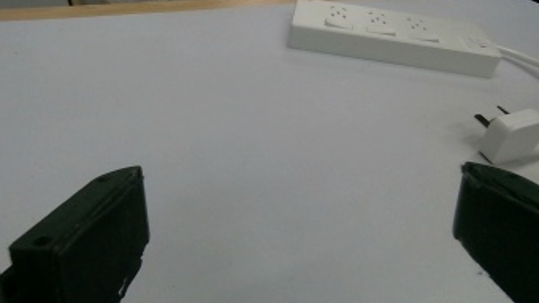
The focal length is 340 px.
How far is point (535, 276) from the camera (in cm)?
6.8
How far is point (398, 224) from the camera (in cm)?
20.1
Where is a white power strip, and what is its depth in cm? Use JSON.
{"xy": [335, 27], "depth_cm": 34.8}
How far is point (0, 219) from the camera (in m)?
0.18
